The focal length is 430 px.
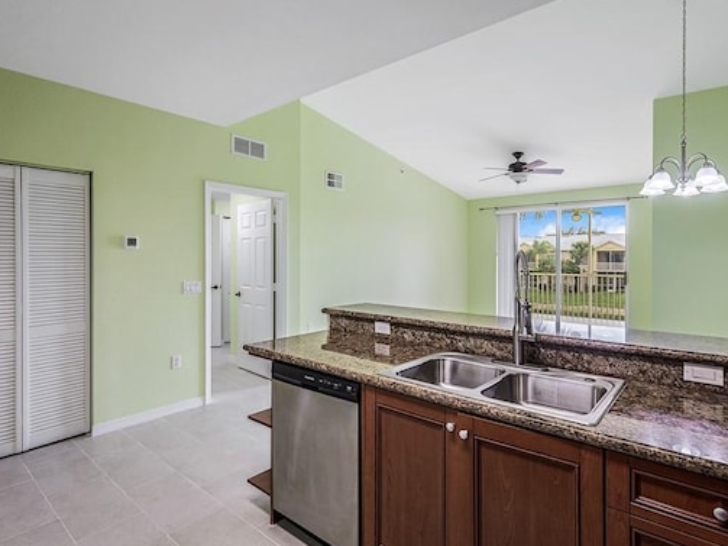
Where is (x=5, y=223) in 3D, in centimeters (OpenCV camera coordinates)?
(-236, -33, 298)

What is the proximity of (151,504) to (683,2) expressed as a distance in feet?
14.3

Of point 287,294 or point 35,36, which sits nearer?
point 35,36

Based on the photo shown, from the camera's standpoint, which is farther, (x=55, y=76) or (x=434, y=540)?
(x=55, y=76)

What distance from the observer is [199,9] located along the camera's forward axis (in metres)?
2.24

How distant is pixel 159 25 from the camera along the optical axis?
2395 mm

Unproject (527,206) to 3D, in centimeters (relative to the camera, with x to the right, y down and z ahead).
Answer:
(284, -116, 726)

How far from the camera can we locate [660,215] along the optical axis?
384 cm

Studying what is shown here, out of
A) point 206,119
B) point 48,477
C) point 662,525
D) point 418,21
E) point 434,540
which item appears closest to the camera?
point 662,525

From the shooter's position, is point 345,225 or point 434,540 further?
point 345,225

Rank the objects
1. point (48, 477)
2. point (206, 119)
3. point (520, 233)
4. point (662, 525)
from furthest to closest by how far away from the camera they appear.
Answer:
point (520, 233) > point (206, 119) > point (48, 477) > point (662, 525)

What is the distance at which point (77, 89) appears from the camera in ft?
10.5

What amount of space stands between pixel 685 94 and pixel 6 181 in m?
5.36

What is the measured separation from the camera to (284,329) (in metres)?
4.74

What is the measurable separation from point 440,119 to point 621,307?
163 inches

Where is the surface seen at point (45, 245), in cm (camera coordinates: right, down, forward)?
(-222, -20, 315)

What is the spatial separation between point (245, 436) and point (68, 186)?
2254 mm

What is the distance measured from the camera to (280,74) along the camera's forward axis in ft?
9.62

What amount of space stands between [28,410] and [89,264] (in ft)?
3.51

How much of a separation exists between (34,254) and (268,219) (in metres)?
2.21

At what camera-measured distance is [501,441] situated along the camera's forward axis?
4.49 ft

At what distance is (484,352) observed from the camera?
2.07 meters

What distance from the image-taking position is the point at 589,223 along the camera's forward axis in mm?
6642
